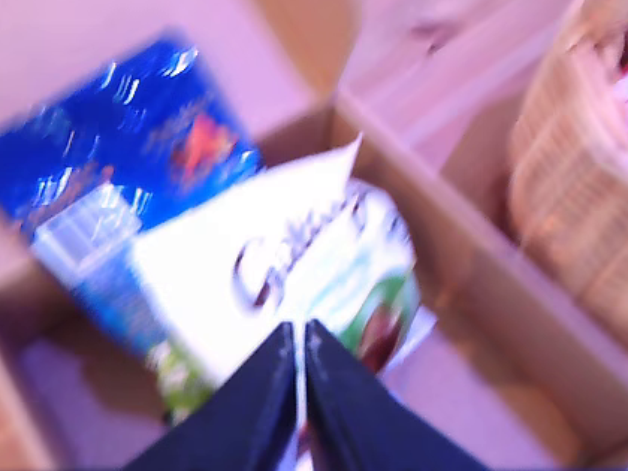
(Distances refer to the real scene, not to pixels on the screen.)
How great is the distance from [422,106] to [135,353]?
221 millimetres

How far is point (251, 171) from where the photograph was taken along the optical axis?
30.5 centimetres

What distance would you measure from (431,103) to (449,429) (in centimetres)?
19.3

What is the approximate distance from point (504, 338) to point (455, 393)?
0.035m

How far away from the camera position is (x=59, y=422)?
0.996ft

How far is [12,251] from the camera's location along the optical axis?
270 mm

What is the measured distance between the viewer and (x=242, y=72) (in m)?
0.314

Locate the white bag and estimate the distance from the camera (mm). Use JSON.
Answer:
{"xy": [289, 262], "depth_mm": 263}

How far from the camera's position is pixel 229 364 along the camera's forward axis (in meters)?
0.252

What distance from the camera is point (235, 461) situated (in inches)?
3.27

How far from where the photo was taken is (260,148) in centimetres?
32.0

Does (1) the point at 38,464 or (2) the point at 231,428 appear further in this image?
(1) the point at 38,464

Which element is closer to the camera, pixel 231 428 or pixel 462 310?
pixel 231 428

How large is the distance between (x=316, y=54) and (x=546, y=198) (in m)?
0.123

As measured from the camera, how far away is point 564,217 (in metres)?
0.287

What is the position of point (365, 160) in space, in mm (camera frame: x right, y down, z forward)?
(26, -37, 338)

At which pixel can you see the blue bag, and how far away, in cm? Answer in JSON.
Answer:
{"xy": [124, 142], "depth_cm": 28.6}

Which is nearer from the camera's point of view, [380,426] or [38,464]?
[380,426]

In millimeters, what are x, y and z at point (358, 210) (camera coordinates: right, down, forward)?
(18, -11, 285)
